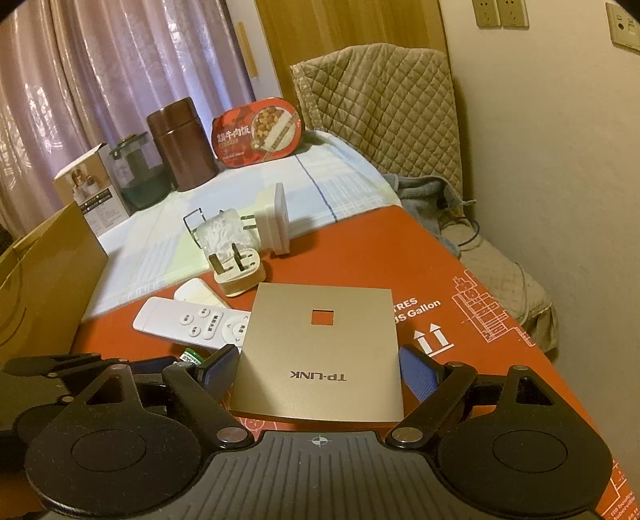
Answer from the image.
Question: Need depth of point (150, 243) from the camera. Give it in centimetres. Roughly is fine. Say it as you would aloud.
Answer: forty-five centimetres

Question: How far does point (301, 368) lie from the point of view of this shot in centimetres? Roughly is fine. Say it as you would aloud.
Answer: fourteen centimetres

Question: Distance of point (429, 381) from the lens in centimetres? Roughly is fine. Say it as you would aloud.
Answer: ten centimetres

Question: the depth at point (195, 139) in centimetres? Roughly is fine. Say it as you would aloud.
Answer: fifty-five centimetres

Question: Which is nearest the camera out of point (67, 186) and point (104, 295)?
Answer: point (104, 295)

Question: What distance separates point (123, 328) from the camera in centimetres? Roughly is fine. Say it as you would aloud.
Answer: thirty centimetres

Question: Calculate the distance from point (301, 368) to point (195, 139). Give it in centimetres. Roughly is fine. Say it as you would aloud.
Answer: fifty-nine centimetres

